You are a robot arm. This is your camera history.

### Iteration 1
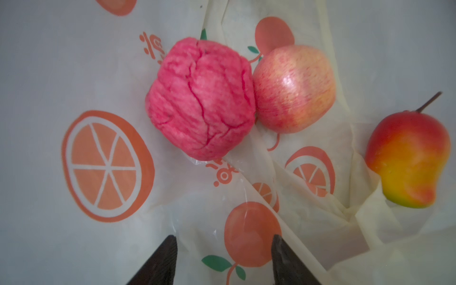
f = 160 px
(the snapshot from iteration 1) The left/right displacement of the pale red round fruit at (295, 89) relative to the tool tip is 5.1 cm to the right.
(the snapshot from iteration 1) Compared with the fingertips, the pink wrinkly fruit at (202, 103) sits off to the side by 1.2 cm to the left.

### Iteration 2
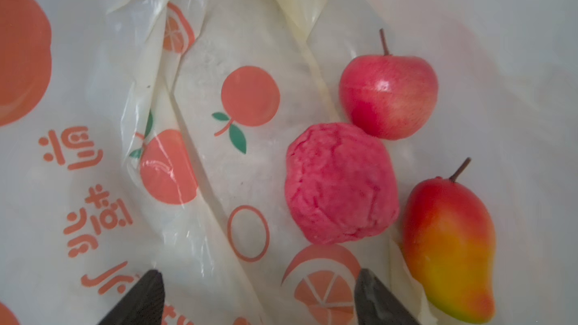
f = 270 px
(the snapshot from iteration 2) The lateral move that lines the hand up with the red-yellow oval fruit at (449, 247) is 12.9 cm to the right.
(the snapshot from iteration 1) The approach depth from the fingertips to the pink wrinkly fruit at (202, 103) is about 3.2 cm.
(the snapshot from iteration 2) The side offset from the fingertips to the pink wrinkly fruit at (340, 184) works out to 4.4 cm to the right.
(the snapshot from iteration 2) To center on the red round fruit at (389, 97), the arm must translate right.
